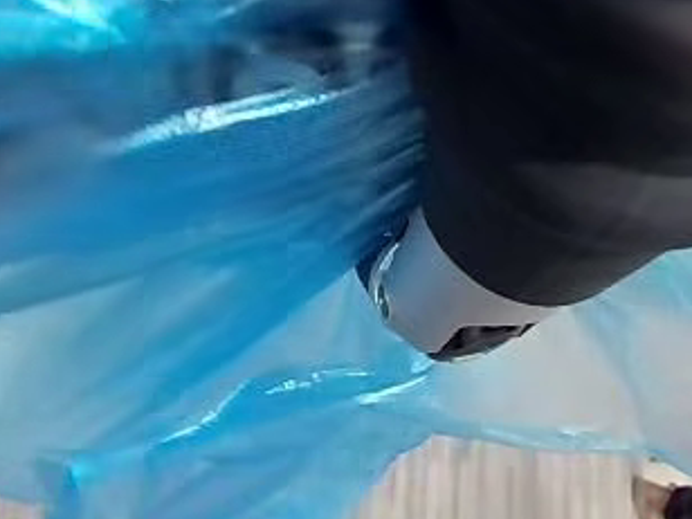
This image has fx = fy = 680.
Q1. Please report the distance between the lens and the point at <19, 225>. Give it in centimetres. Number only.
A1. 11.7

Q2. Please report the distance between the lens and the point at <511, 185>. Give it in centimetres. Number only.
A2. 7.9

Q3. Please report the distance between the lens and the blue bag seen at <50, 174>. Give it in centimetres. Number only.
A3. 11.0

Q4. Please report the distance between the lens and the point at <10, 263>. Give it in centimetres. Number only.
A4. 12.4

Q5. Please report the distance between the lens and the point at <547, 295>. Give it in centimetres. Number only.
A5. 10.0

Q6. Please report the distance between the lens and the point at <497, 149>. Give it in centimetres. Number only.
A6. 7.6

